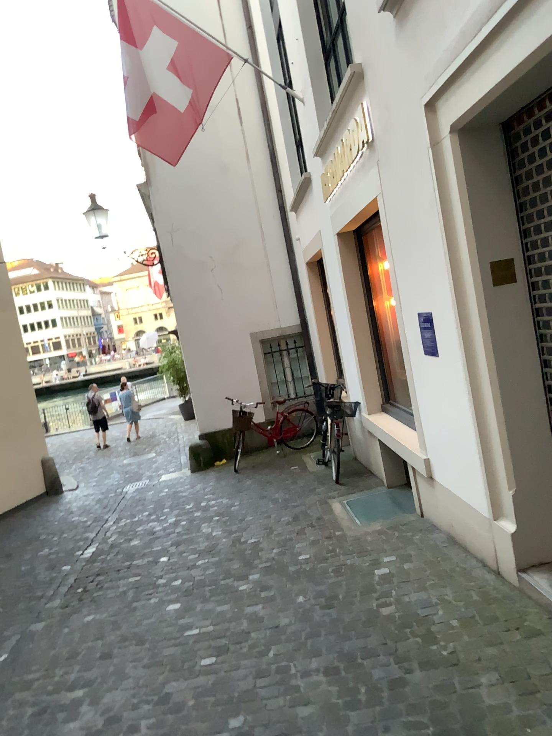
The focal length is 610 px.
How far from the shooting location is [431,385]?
13.3ft

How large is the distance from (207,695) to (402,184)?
2978mm

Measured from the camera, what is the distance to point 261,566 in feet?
14.9

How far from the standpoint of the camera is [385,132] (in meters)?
3.91

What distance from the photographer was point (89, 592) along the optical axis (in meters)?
4.83

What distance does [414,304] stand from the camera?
409 centimetres

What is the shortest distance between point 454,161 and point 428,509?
2631 millimetres

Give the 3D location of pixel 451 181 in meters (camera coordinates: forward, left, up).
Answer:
(3.10, -0.89, 0.90)

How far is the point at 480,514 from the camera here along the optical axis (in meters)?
3.54

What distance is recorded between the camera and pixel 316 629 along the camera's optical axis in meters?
3.26

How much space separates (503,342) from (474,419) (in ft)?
1.57

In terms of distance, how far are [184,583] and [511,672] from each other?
2.67 m

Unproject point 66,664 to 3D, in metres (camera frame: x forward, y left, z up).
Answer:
(3.60, 1.22, -1.78)

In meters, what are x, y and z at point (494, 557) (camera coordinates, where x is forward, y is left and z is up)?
(3.37, -1.21, -1.08)

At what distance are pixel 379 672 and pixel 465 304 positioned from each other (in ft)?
6.00

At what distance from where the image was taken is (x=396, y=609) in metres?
3.28

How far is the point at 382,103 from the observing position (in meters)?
3.89

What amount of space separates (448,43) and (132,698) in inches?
133
